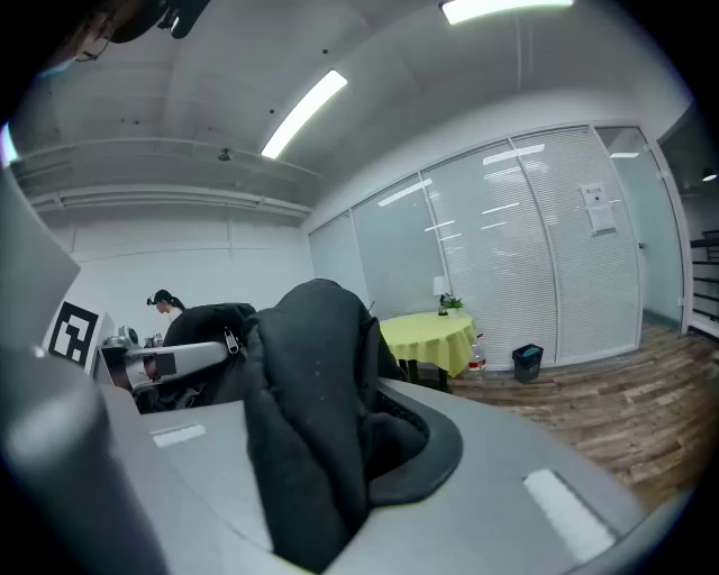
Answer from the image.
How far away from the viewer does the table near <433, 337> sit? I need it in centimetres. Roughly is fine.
The table near <433, 337> sits about 104 centimetres away.
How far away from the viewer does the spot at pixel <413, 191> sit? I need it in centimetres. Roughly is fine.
The spot at pixel <413, 191> sits about 184 centimetres away.
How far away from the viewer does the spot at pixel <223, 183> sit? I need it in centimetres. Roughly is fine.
The spot at pixel <223, 183> sits about 198 centimetres away.
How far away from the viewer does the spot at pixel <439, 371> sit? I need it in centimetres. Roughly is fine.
The spot at pixel <439, 371> sits about 161 centimetres away.
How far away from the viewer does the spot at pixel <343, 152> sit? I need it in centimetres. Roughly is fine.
The spot at pixel <343, 152> sits about 234 centimetres away.
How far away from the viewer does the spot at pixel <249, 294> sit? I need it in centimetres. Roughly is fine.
The spot at pixel <249, 294> sits about 234 centimetres away.
